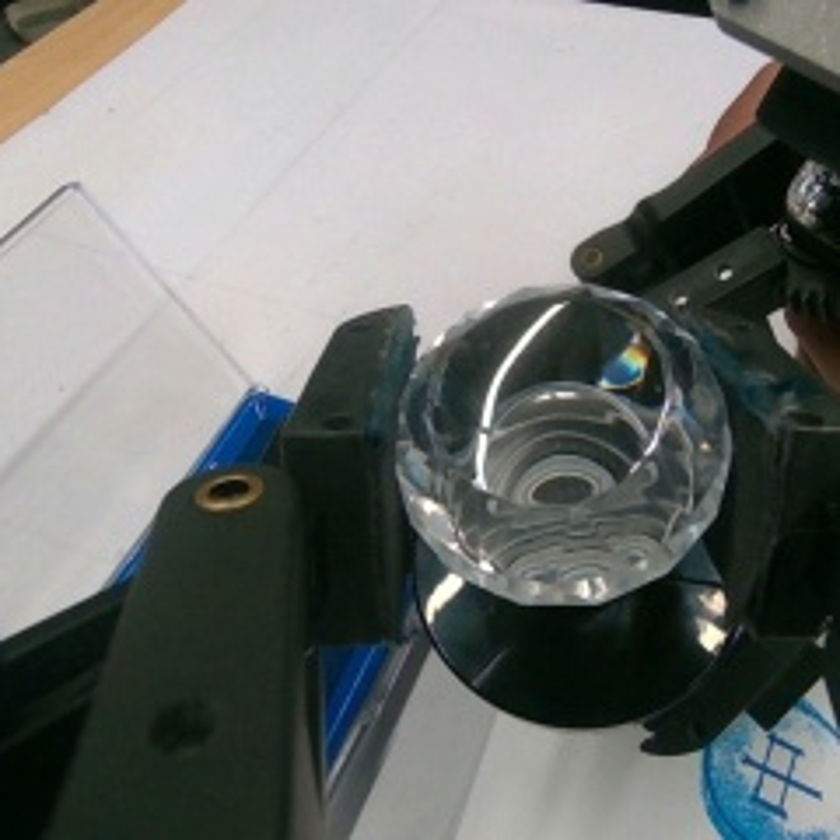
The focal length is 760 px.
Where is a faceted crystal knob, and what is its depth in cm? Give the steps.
Location: (561, 446)
Opposite edges: (563, 288), (563, 603)
Apparent size = 603 - 288 = 315 px
Physical size: about 4.1 cm
Distance from the camera = focal length * physical size / apparent size = 760 * 4.1 / 315 = 9.9 cm
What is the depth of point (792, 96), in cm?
11.0
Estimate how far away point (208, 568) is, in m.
0.066
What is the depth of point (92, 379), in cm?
22.0
